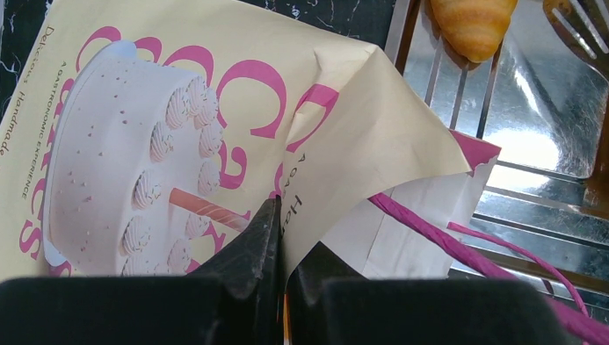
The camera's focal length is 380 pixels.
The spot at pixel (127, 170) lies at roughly 0.152 meters from the camera.
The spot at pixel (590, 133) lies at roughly 0.291 meters from the camera.
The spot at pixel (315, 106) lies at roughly 0.139 meters from the camera.
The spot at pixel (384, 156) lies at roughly 0.104 meters from the camera.
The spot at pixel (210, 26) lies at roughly 0.164 meters from the camera.
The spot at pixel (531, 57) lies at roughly 0.299 meters from the camera.
